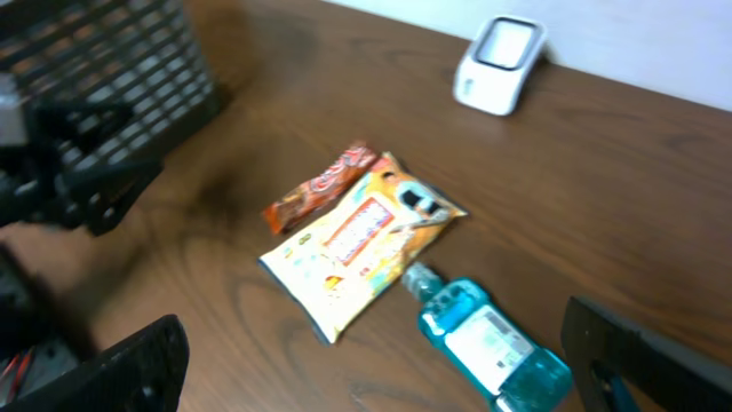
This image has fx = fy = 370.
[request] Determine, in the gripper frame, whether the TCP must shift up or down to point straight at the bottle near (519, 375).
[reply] The gripper should go down.
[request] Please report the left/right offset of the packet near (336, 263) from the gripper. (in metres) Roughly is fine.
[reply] 0.03m to the left, more or less.
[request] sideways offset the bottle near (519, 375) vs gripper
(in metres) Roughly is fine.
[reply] 0.14m to the right or so.
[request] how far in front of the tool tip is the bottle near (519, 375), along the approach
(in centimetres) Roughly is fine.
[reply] About 16cm.
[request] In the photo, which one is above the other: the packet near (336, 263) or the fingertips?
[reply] The packet near (336, 263) appears above the fingertips in the photo.
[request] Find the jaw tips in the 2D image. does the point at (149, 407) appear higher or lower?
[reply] In the 2D image, the point at (149, 407) appears lower than the jaw tips.
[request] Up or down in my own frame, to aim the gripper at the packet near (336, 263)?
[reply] Shift down.
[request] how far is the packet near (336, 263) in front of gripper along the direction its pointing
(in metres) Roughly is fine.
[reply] That'd be 0.28m.
